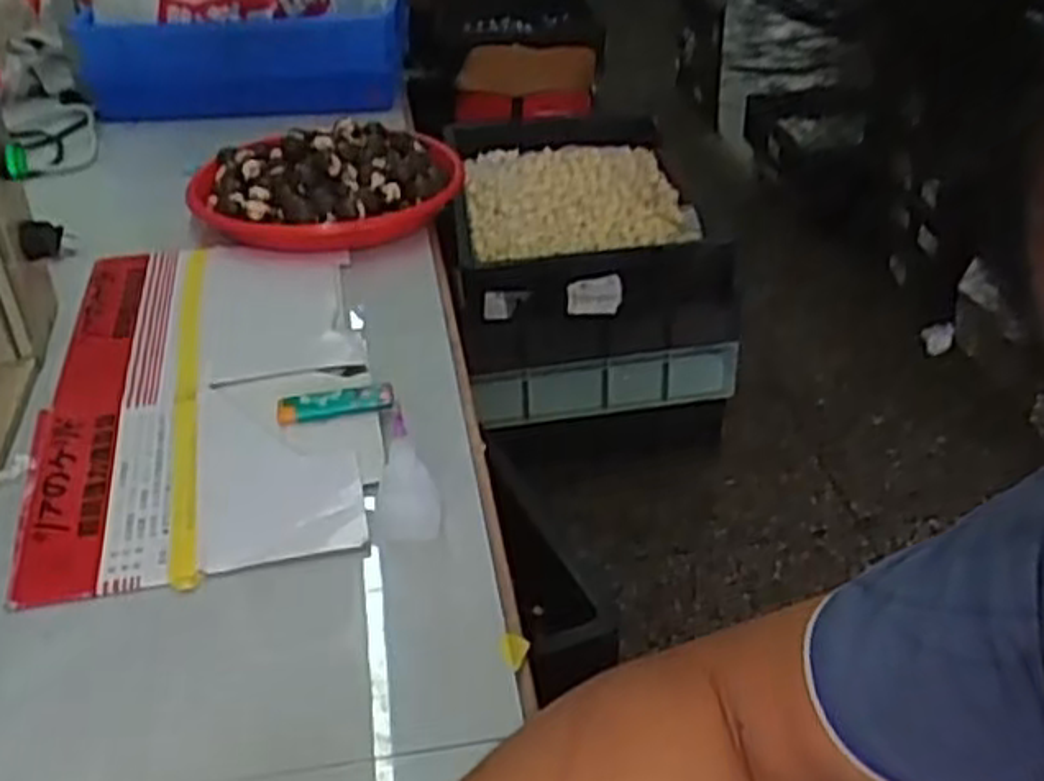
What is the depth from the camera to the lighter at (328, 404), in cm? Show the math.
Opposite edges: (276, 413), (393, 396)
True span across the line of sight ≈ 8.2 cm
Apparent span = √((393 − 276)² + (413 − 396)²) = 118 px
Focal length ≈ 1080 px
Distance from the camera = focal length × true span ÷ apparent span = 1080 × 8.2 ÷ 118 = 75.1 cm
